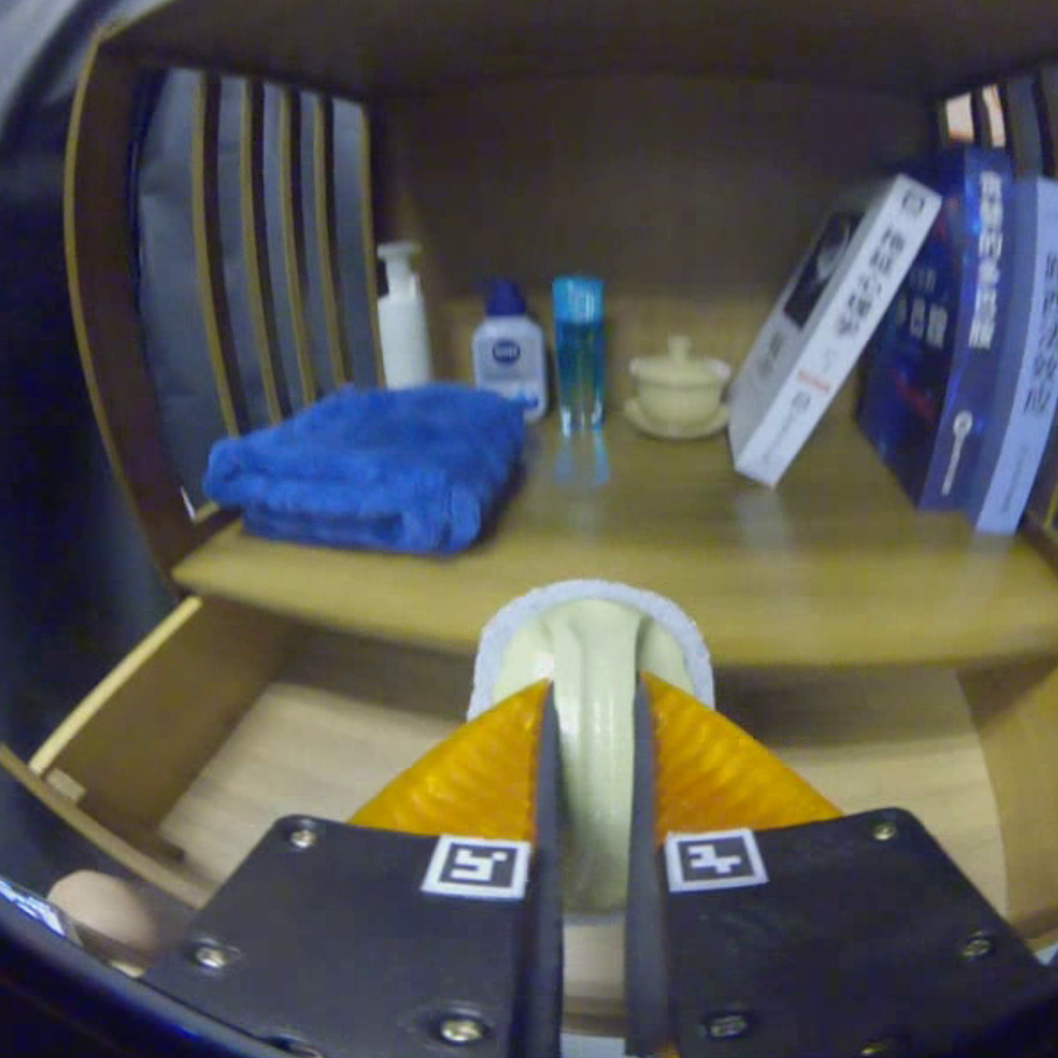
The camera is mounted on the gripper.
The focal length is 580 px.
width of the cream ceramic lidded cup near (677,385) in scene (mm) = 75
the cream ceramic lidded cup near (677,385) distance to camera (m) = 0.429
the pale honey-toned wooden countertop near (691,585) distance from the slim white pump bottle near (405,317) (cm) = 35.1
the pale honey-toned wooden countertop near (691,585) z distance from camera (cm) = 29.1
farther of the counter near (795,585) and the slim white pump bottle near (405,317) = slim white pump bottle
